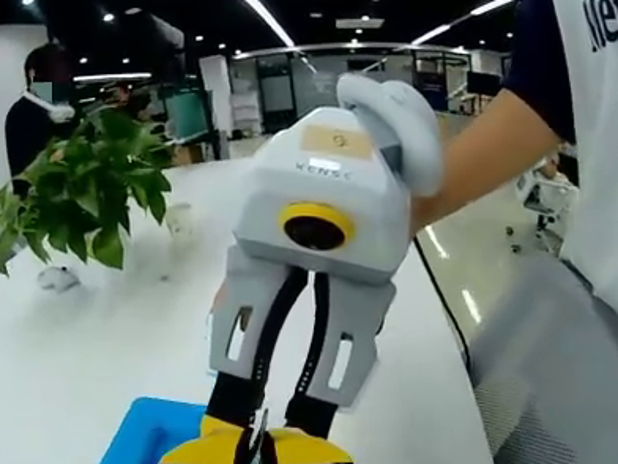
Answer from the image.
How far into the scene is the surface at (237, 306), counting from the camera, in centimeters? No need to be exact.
16 centimeters.
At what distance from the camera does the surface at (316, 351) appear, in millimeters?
148 millimeters.
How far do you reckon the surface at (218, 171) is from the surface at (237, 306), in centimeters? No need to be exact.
140 centimeters.
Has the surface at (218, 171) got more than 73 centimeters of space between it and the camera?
Yes.
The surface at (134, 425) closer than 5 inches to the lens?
No.
